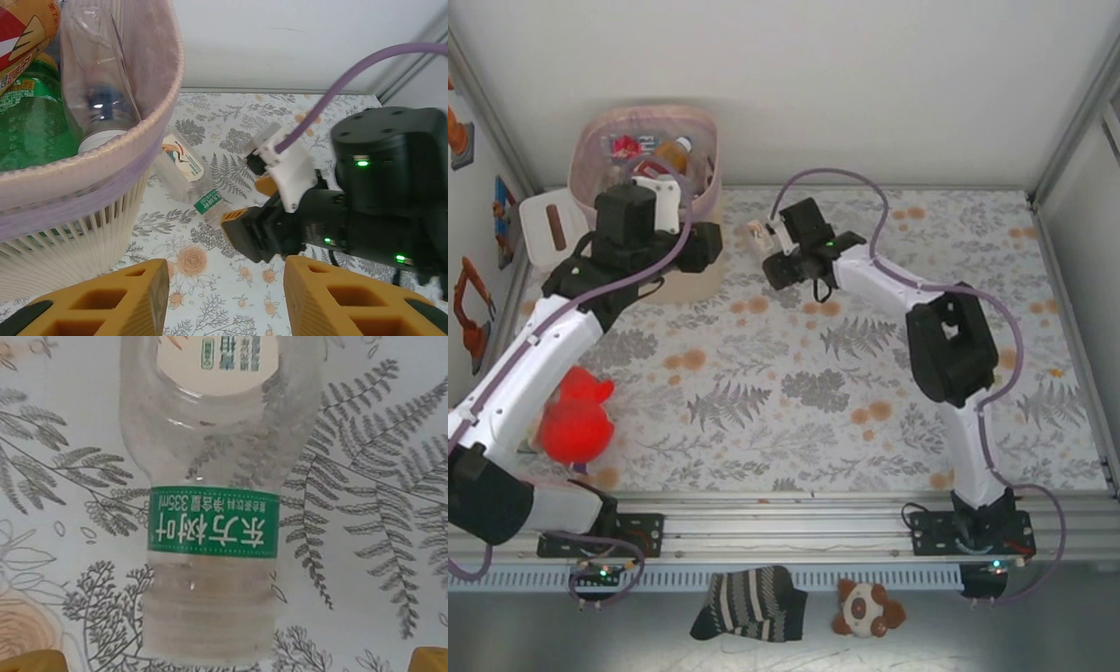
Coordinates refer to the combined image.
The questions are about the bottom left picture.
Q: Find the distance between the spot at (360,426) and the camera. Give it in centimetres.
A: 19.0 cm
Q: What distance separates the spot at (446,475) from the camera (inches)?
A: 7.4 in
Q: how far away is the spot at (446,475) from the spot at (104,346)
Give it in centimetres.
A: 13.9 cm
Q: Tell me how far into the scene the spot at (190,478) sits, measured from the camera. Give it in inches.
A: 5.6 in
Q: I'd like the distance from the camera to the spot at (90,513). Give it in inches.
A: 7.1 in
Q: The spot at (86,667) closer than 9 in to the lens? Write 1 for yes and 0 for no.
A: 1
